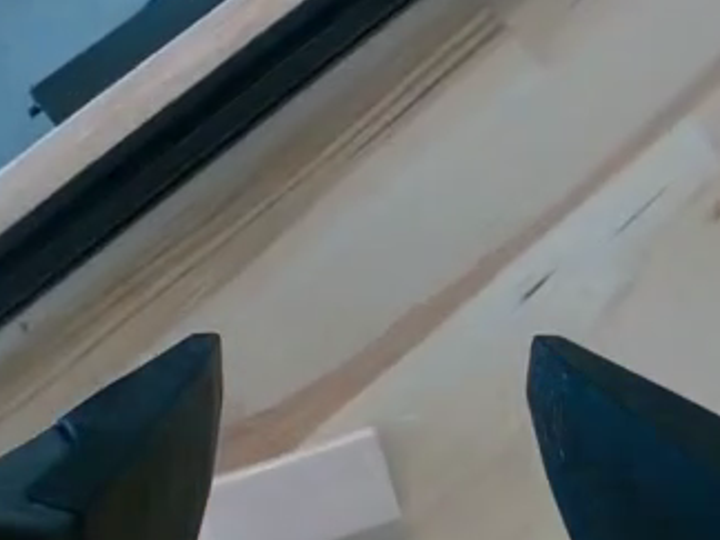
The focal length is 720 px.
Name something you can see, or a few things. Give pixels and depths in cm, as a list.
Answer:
- tan block (301, 498): 23.0 cm
- black frame rail (165, 132): 24.1 cm

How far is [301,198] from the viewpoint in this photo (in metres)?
0.256

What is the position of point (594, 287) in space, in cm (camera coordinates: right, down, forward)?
(8.3, 0.6, 26.0)

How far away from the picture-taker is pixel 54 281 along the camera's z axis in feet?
0.802

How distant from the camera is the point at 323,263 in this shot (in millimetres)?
254

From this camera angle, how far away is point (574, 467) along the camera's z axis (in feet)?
0.308

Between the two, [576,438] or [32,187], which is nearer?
[576,438]

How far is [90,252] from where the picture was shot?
0.808ft

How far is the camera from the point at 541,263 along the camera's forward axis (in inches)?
10.23

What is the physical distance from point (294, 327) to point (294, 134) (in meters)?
0.070

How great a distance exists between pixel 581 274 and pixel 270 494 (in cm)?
13.1

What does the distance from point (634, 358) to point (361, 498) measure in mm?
108

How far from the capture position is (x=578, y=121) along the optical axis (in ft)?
0.876

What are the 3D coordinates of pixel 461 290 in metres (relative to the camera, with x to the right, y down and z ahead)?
(0.035, 0.007, 0.257)

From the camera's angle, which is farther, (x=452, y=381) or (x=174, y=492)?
(x=452, y=381)

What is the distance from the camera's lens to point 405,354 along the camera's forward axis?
0.253m

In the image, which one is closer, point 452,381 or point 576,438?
point 576,438

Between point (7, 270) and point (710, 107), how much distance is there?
10.11 inches
